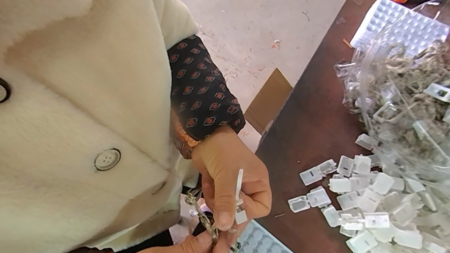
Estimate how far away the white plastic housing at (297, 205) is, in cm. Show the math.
Edges: (289, 207), (308, 201)
Real span ≈ 2.9 cm
Span in pixels = sqrt((308 - 289)^2 + (207 - 201)^2) = 20 px
Focal length ≈ 220 px
Depth = focal length * real span / span in pixels = 220 * 2.9 / 20 = 31.9 cm
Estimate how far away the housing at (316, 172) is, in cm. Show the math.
Edges: (302, 180), (336, 164)
Real span ≈ 5.8 cm
Span in pixels = sqrt((336 - 302)^2 + (180 - 164)^2) = 38 px
Depth = focal length * real span / span in pixels = 220 * 5.8 / 38 = 33.6 cm
